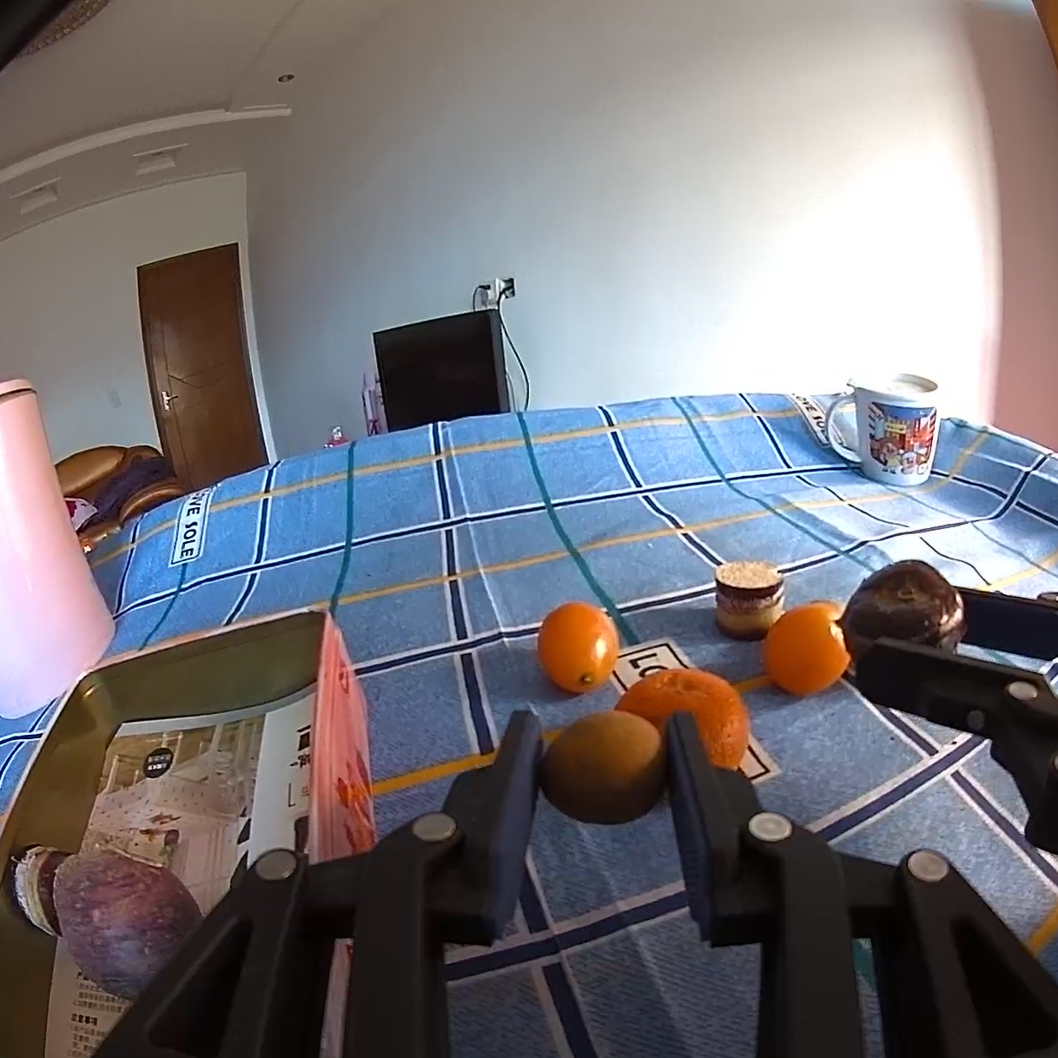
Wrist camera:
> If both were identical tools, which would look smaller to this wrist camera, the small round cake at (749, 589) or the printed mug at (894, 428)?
The printed mug
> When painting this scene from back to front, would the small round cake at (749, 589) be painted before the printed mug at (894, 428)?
No
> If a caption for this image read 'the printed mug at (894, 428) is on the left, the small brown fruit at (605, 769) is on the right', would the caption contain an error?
Yes
